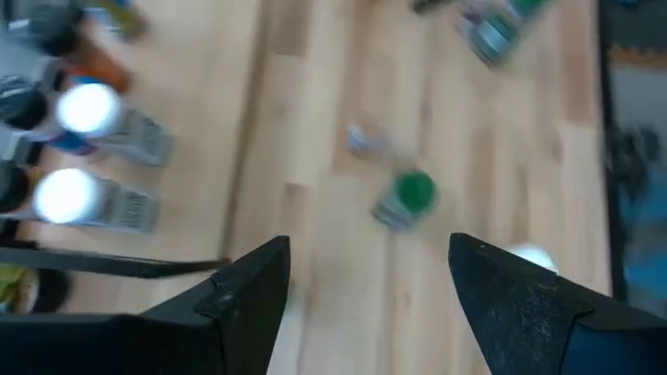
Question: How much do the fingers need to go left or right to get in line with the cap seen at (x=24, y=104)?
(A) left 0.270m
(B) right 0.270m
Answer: A

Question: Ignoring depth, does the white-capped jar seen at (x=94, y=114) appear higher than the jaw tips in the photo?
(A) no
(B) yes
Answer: B

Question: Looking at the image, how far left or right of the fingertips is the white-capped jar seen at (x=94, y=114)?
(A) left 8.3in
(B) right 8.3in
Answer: A

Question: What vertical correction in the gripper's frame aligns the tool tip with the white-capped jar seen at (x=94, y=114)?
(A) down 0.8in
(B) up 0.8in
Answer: B

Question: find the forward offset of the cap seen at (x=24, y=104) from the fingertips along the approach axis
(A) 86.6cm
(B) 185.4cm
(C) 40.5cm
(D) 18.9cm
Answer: D

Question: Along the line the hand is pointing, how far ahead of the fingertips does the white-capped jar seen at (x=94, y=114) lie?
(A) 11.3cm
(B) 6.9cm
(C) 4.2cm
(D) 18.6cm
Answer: D

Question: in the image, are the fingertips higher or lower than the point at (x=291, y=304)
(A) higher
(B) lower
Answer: A

